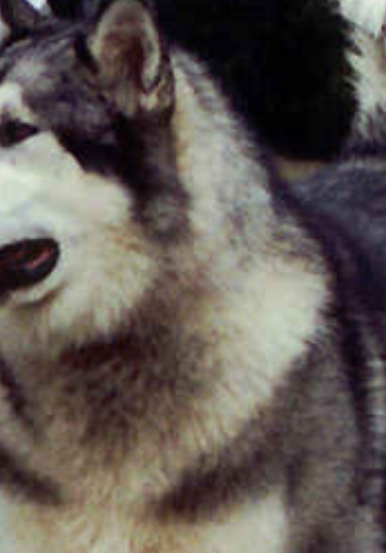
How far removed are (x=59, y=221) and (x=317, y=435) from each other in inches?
20.2

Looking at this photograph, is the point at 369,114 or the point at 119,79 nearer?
the point at 119,79

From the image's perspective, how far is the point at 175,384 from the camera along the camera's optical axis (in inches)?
130

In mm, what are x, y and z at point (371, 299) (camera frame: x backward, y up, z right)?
(-3657, -37, 282)

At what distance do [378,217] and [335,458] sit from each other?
0.76 meters

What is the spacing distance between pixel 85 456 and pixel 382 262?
80 cm

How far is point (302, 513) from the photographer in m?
3.32

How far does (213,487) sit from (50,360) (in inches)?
11.7

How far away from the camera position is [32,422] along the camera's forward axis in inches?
131

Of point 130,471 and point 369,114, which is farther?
point 369,114

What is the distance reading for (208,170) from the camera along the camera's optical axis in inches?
131

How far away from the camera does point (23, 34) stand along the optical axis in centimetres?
333

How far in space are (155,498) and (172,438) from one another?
0.09 meters

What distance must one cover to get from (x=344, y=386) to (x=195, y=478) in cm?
31

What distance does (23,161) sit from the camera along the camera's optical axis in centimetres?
317

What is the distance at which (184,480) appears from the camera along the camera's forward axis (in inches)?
128

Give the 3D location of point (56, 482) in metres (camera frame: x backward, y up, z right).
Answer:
(-3.28, -0.29, -0.19)

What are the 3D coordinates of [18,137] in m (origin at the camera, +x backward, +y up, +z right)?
(-3.19, 0.19, -0.24)

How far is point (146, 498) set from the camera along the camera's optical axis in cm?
325

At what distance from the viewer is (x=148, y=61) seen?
3.24m
